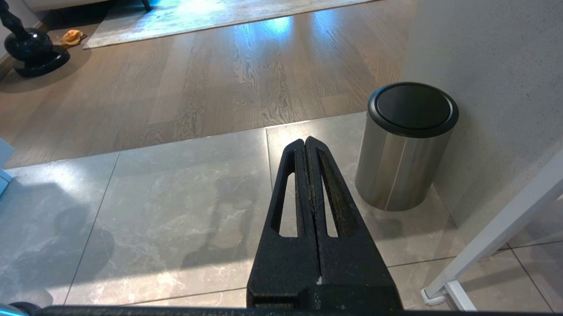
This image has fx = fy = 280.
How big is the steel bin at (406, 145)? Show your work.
True span ≈ 35.2 cm
Opposite edges: (396, 211), (417, 82)
Span in pixels = √((417 - 396)² + (211 - 82)²) = 131 px
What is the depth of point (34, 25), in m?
1.897
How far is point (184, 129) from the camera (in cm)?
112.6
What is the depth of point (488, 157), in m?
0.600
